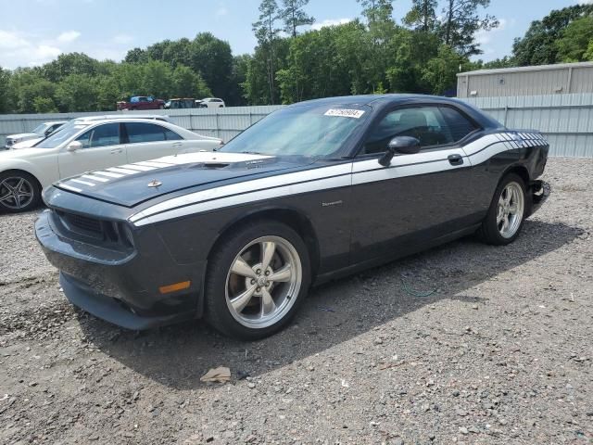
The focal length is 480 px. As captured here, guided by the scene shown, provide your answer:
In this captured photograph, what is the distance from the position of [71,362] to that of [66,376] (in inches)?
6.3

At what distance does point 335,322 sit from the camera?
3.51 metres

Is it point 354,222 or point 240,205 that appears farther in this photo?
point 354,222

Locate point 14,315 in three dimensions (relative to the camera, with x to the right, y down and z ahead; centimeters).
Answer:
(-217, 72, 373)

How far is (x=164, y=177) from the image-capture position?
3189 mm

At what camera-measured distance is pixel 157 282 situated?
2.72 meters

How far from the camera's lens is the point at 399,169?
3.93 meters

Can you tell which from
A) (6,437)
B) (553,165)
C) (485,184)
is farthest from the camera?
(553,165)

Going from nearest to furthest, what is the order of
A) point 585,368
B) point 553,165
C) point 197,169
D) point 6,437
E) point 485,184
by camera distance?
point 6,437
point 585,368
point 197,169
point 485,184
point 553,165

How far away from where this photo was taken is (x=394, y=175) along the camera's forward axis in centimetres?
387

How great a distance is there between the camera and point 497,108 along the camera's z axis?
44.8 feet

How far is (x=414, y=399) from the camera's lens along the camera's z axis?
2592 mm

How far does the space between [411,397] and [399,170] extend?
1.91 m

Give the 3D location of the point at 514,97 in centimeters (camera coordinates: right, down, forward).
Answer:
(603, -344, 1340)

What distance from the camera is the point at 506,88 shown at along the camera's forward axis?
82.9 ft

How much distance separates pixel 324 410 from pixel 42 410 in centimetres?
151

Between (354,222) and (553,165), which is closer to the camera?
(354,222)

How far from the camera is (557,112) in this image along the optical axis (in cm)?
1282

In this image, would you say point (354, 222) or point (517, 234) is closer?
point (354, 222)

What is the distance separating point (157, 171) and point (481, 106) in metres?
12.4

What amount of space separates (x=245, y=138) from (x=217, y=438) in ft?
9.18

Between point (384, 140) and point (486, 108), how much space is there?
36.7ft

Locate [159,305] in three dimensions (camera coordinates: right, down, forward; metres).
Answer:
(-0.78, 0.48, 2.79)
